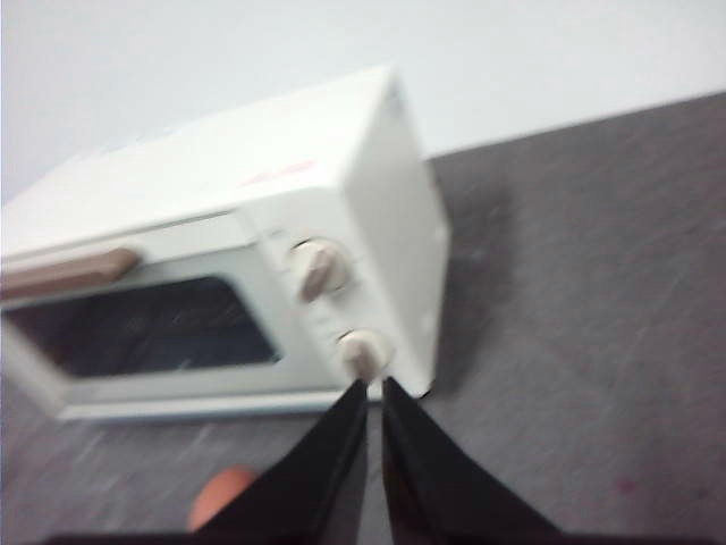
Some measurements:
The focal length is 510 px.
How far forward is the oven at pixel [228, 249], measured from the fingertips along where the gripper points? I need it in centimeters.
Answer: 18.7 cm
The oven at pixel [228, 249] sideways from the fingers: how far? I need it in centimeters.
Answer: Left: 8.7 cm
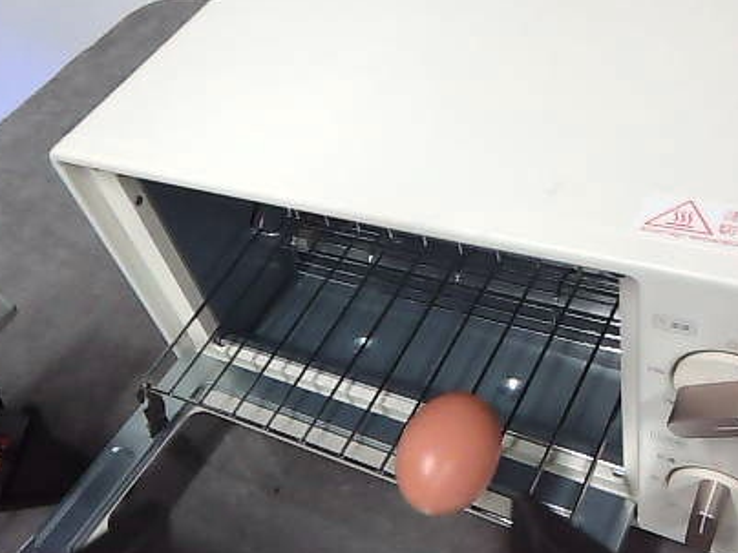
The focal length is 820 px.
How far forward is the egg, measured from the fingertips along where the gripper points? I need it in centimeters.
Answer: 21.4 cm
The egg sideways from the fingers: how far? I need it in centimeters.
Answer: Right: 4.8 cm
